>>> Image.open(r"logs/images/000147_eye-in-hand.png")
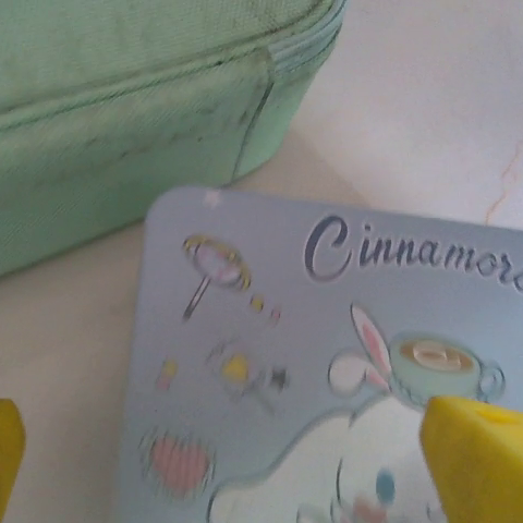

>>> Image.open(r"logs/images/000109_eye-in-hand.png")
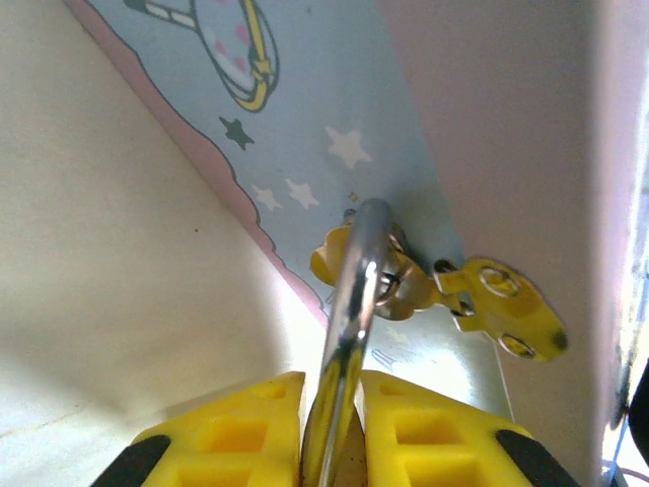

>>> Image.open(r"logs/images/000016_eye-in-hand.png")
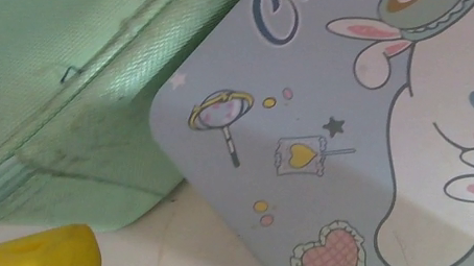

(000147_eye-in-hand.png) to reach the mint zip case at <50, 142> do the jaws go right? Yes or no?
no
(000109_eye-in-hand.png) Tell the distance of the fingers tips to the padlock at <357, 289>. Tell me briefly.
About 4.7 centimetres straight-line.
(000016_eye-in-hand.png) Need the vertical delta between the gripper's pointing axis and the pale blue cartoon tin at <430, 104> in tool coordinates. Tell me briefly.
Just 2.2 centimetres up.
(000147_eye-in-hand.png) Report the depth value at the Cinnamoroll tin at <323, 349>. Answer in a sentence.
That's 12.1 centimetres.
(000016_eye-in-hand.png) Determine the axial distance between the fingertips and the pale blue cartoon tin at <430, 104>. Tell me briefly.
2.8 centimetres from the fingertips.
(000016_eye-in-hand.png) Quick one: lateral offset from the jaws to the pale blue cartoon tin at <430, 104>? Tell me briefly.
Estimate: 3.4 centimetres right.
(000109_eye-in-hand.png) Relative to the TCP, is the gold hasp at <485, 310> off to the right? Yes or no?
yes
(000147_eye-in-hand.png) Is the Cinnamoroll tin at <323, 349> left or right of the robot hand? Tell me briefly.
Right, as far as I can tell.
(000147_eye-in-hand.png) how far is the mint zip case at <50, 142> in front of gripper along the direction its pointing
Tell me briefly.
Approx. 5.9 centimetres.
